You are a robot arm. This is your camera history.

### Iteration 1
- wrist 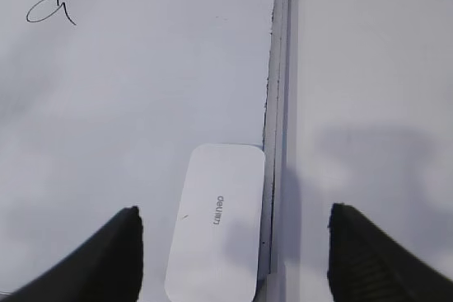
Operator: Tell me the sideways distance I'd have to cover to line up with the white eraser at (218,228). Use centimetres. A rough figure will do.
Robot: Left by 1 cm.

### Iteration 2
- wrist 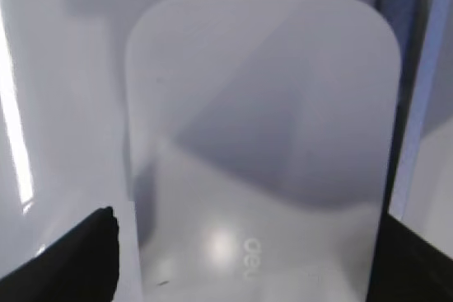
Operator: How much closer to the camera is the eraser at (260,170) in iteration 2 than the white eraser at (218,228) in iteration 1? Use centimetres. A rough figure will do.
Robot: 20 cm.
